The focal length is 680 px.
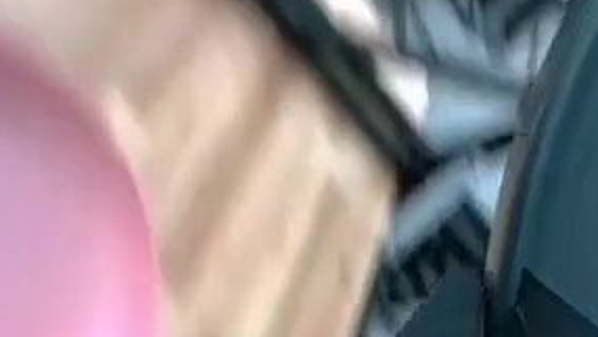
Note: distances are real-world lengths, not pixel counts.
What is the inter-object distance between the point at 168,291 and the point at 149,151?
0.111 metres

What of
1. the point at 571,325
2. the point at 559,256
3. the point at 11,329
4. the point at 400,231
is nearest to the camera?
the point at 571,325

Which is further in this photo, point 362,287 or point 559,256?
point 362,287

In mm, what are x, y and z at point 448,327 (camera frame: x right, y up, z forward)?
(18, -19, 79)

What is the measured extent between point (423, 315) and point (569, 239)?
4.1 cm

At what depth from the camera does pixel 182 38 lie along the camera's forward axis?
62.2 cm

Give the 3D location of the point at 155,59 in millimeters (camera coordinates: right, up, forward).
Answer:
(-114, 90, 596)

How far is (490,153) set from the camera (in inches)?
32.02

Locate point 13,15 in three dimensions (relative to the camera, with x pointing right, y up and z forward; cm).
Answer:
(-19.2, 10.5, 51.4)

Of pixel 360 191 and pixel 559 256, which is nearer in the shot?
pixel 559 256

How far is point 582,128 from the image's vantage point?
10.7 centimetres

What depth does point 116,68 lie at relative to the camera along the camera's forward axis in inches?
22.22

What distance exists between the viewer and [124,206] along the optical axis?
0.340 m

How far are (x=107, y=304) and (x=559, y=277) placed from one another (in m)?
0.255

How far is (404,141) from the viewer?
2.660 feet

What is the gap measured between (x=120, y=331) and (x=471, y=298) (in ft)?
0.867

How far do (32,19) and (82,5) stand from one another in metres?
0.045

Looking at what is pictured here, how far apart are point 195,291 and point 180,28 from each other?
230 millimetres

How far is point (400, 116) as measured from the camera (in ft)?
2.603

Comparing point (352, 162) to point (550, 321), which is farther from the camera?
point (352, 162)

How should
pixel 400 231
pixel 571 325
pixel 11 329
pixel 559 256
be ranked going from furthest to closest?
pixel 400 231
pixel 11 329
pixel 559 256
pixel 571 325

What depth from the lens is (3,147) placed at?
1.028 ft

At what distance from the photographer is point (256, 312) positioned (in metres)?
0.593
